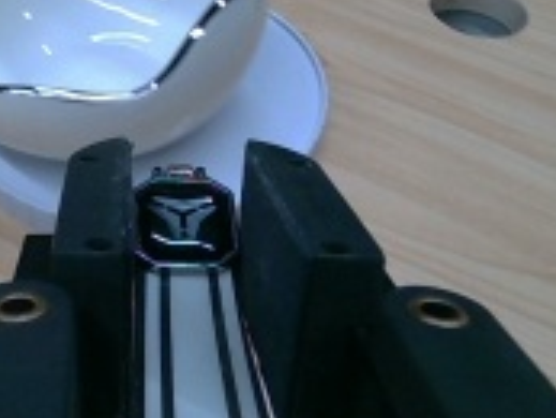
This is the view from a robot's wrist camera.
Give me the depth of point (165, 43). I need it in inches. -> 11.5
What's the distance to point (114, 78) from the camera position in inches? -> 11.3
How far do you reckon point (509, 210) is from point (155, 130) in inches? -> 5.9
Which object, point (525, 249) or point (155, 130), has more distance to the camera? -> point (525, 249)
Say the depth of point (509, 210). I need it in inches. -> 11.9
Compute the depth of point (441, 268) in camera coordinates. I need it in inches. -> 11.0
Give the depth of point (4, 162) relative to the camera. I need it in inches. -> 10.5
